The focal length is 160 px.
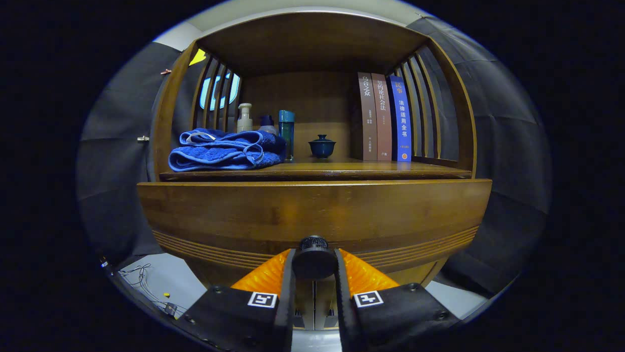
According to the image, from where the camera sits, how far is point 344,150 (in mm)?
534

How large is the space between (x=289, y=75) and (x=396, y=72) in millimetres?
372

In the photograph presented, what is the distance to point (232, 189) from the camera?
0.14 metres

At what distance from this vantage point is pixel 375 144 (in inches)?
14.32

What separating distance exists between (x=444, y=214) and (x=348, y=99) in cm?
50.3

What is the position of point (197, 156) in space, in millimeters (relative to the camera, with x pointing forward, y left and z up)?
(198, 168, 35)

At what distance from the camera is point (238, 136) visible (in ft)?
0.77

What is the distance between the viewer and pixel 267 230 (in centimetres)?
14.4

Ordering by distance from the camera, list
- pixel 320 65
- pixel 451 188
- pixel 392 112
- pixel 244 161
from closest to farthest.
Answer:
pixel 451 188 < pixel 244 161 < pixel 392 112 < pixel 320 65

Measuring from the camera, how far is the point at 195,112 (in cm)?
27.4

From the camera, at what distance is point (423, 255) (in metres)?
0.15

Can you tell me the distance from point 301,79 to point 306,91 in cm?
6.6

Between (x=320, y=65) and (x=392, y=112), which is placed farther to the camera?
(x=320, y=65)

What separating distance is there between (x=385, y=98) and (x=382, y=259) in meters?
0.39

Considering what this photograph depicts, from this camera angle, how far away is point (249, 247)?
148 mm

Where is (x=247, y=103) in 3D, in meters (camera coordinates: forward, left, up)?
(0.386, 0.178, 0.228)

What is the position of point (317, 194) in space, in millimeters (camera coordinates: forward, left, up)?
(138, -4, -18)

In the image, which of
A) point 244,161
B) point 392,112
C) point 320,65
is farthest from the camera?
point 320,65

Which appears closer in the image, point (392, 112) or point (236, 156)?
point (236, 156)

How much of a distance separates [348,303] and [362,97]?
417mm

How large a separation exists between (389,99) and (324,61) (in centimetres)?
26.3

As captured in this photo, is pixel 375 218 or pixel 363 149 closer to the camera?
pixel 375 218

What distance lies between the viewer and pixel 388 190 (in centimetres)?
13.6
